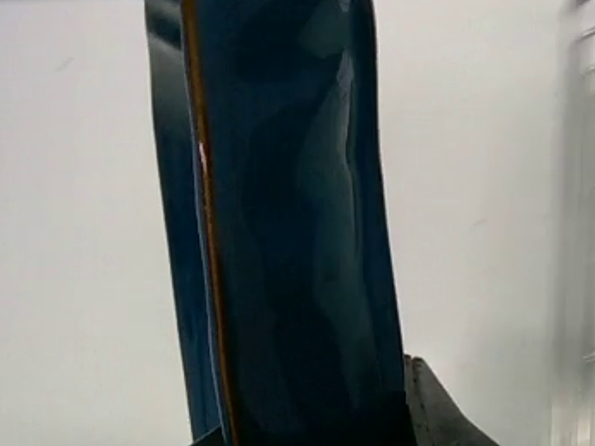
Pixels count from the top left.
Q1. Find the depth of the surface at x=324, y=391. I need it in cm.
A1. 10.5 cm from the camera.

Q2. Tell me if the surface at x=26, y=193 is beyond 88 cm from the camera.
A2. Nope

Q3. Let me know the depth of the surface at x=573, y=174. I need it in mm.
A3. Somewhere near 415 mm.

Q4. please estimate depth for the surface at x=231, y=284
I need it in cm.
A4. Roughly 9.6 cm from the viewpoint.

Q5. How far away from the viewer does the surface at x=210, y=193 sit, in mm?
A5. 96 mm, roughly.

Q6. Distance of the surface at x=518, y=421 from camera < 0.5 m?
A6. Yep

